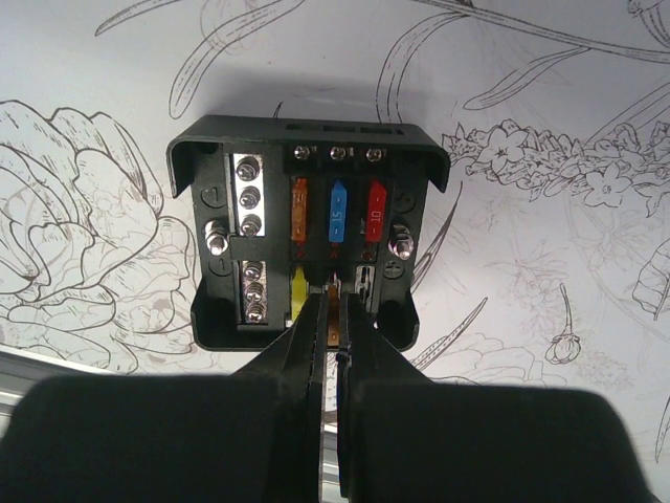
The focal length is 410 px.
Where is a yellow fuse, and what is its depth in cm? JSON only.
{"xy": [298, 283], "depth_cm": 15.4}
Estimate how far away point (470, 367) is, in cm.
22.2
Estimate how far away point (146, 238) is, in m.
0.17
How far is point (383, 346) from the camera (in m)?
0.10
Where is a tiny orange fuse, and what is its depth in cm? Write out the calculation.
Position in the image: (298, 206)
Edge pixels: (298, 242), (300, 178)
Apparent size = sqrt((300 - 298)**2 + (242 - 178)**2) = 64 px
Actual size ~ 2.3 cm
Depth = focal length * actual size / apparent size = 410 * 2.3 / 64 = 14.7 cm
